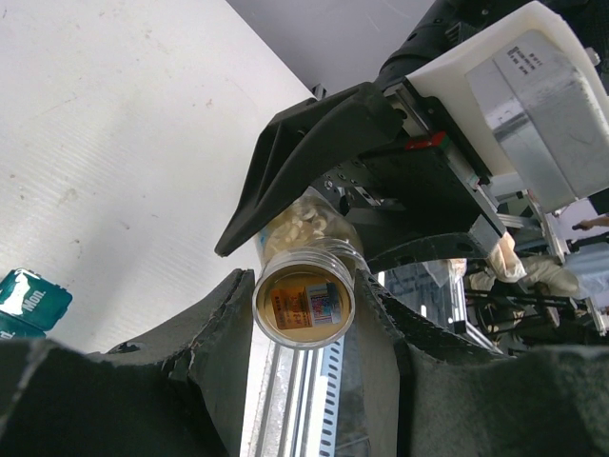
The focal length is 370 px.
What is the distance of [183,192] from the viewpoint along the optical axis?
1.242ft

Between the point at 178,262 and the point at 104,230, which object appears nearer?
the point at 104,230

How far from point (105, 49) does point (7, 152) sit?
0.152 metres

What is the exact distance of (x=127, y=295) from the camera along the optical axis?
1.002ft

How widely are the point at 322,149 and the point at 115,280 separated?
0.748 ft

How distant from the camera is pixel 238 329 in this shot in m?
0.085

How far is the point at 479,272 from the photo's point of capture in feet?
7.641

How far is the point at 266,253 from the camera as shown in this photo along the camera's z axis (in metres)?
0.180

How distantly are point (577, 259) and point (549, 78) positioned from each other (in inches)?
119.96

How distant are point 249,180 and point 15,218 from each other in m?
0.183

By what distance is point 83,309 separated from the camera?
277 mm

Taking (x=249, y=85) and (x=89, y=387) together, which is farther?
(x=249, y=85)

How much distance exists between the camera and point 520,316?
2538mm

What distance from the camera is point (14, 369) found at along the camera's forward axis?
0.032 metres

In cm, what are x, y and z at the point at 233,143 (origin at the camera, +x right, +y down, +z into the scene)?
(-8.7, -10.9, 45.8)

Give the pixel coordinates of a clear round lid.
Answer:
(304,303)

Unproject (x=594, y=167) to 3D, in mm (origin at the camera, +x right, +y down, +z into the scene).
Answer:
(79, -18, 100)

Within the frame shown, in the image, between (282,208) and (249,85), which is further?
(249,85)
